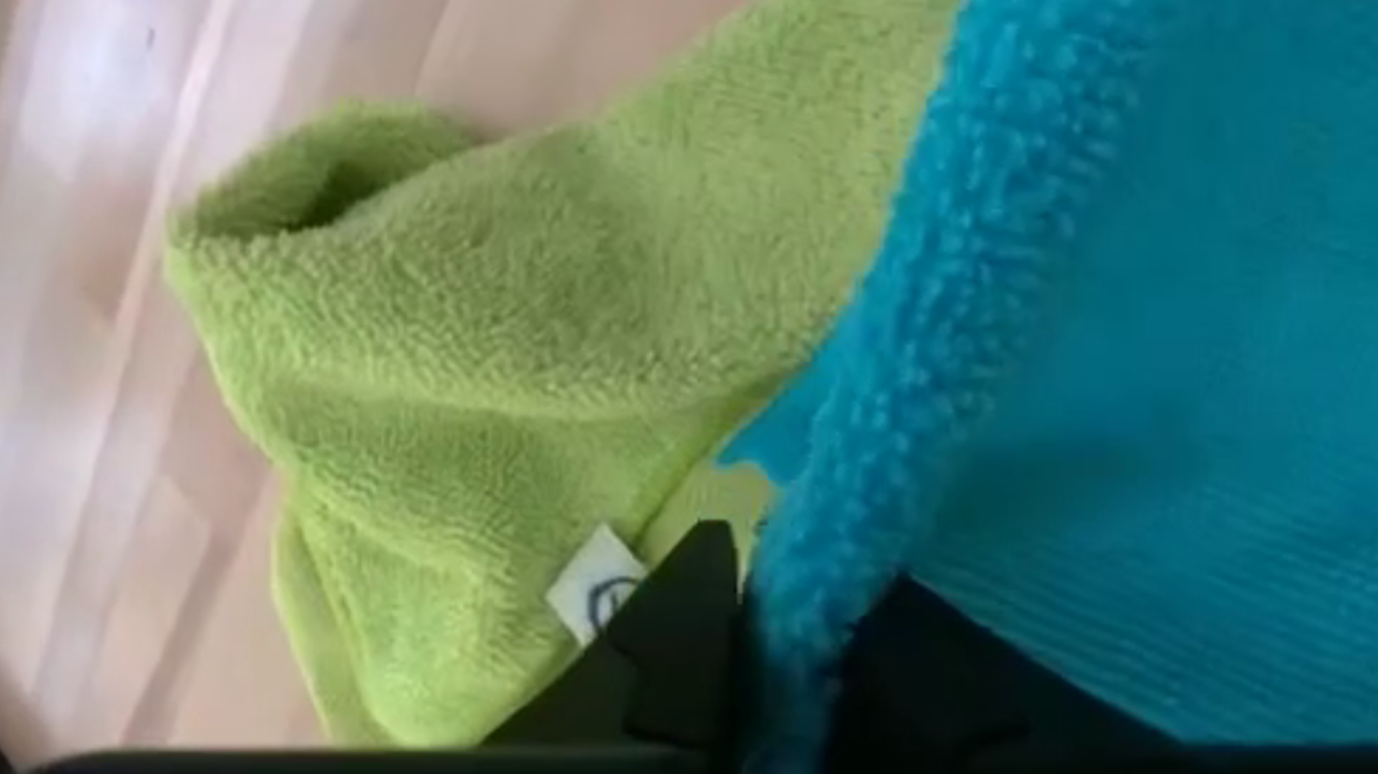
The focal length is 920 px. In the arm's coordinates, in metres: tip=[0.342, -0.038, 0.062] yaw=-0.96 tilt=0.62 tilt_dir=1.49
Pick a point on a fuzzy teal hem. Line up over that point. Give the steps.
Fuzzy teal hem: at (885, 484)
Where the gripper would land: (902, 520)
Error right in the picture ≈ 0.023 m
Error up in the picture ≈ 0.012 m
Picture right, in the arm's axes = (cos(yaw), sin(yaw)) = (cos(-0.96), sin(-0.96)) = (0.574, -0.819)
Picture up, in the arm's axes = (-sin(yaw), cos(yaw)) = (0.819, 0.574)
Move = error right × picture right + error up × picture up = 0.023 × (0.574, -0.819) + 0.012 × (0.819, 0.574) = (0.023, -0.012) m
Goal = tip + move = (0.342, -0.038) + (0.023, -0.012) = (0.365, -0.050) m
Distance to move = √(0.023² + (-0.012)²) = 0.026 m
Lined up already (within 0.02 m)? 0.026 ≥ 0.02, so no
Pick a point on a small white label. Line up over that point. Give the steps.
Small white label: at (594, 586)
Where the gripper would land: (902, 520)
Error right in the picture ≈ -0.056 m
Error up in the picture ≈ -0.013 m
Picture right, in the arm's axes = (cos(yaw), sin(yaw)) = (cos(-0.96), sin(-0.96)) = (0.574, -0.819)
Picture up, in the arm's axes = (-sin(yaw), cos(yaw)) = (0.819, 0.574)
Move = error right × picture right + error up × picture up = -0.056 × (0.574, -0.819) + (-0.013) × (0.819, 0.574) = (-0.043, 0.038) m
Goal = tip + move = (0.342, -0.038) + (-0.043, 0.038) = (0.299, 0.000) m
Distance to move = √((-0.043)² + 0.038²) = 0.057 m
Lined up already (within 0.02 m)? 0.057 ≥ 0.02, so no
